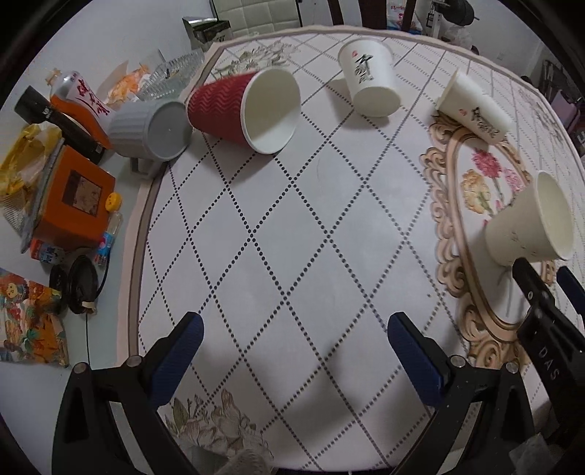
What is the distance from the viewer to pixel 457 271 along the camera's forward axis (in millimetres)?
161

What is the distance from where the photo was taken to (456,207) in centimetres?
17.5

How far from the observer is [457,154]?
0.187 m

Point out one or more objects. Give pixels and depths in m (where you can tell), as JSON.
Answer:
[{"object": "red ribbed cup", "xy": [245, 110]}, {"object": "grey ribbed cup", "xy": [150, 130], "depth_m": 0.180}, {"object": "orange box", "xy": [73, 201]}]

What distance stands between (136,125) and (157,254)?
14.9 centimetres

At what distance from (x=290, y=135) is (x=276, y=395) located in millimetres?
253

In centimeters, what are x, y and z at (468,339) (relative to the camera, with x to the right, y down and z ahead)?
(15.7, 8.4, 14.4)

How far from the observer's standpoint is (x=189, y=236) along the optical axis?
209mm

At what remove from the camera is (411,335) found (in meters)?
0.085

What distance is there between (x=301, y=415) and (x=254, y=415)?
0.042 metres

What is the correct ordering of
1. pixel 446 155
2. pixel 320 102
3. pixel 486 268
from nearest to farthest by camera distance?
pixel 486 268 → pixel 446 155 → pixel 320 102

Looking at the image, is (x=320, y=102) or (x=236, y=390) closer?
(x=236, y=390)

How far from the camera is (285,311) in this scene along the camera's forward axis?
0.178 m

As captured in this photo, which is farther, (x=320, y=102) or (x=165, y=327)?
(x=320, y=102)

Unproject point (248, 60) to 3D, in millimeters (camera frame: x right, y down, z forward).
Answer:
(-79, -325, 284)

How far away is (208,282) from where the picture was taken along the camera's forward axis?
0.637 ft

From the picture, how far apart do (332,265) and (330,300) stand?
0.029 metres

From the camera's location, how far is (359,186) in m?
0.195
